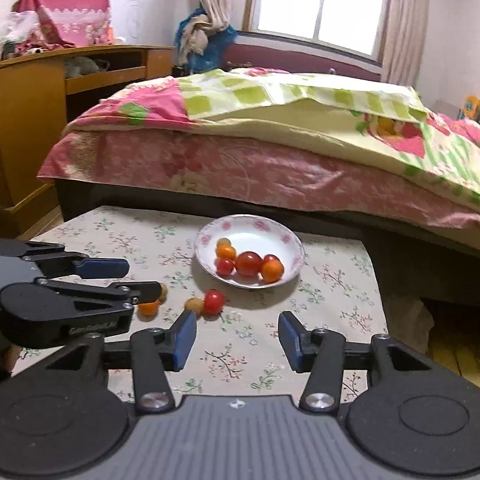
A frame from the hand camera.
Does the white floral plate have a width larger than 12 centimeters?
yes
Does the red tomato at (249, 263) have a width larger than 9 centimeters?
no
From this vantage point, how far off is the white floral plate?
50.3 centimeters
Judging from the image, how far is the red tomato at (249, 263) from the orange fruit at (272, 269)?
3.5 centimeters
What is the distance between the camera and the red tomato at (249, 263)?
40.9 centimeters
